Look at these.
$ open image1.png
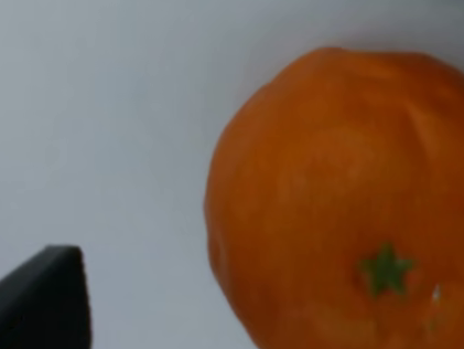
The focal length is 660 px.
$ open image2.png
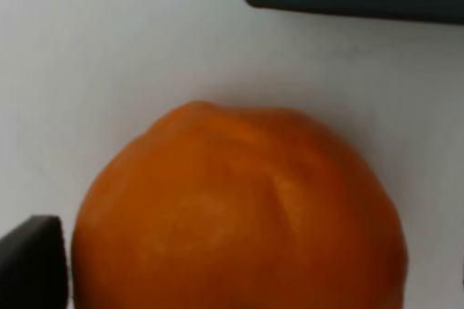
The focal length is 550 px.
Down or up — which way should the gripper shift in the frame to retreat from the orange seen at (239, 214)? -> Down.
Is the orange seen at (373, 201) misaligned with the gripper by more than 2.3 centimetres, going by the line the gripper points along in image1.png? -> No.
